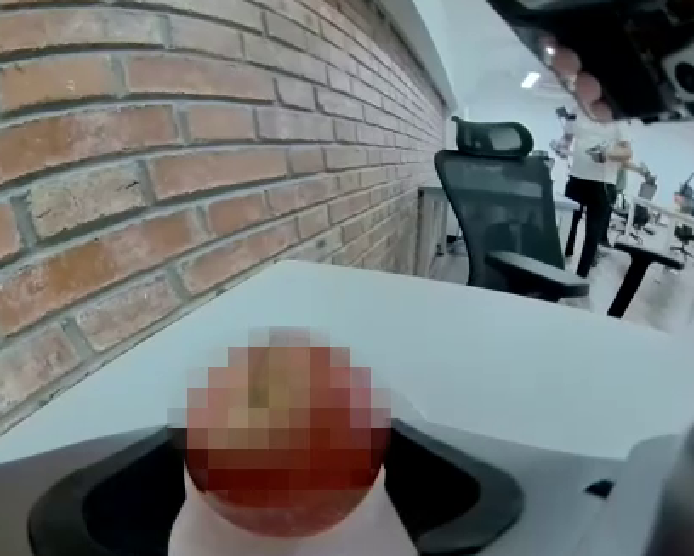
sensor-to-pixel <51, 340> distance - 12.6 cm
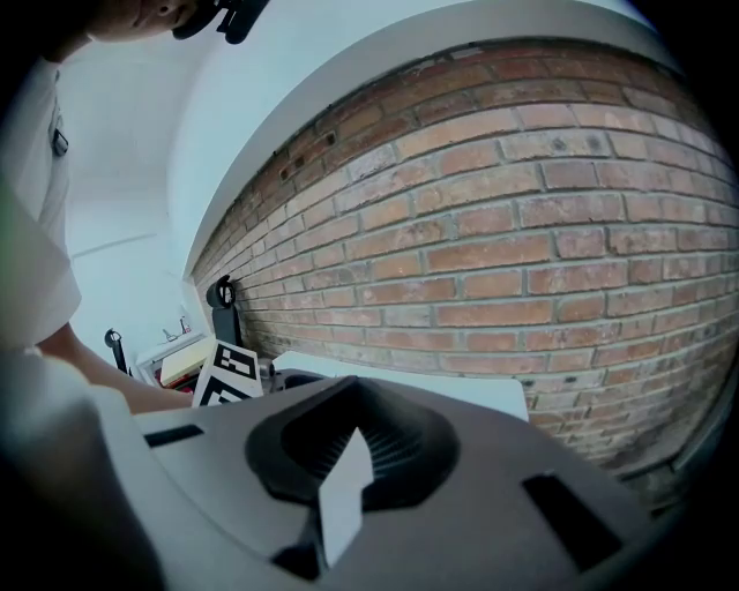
sensor-to-pixel <350, 254> distance - 41.4 cm
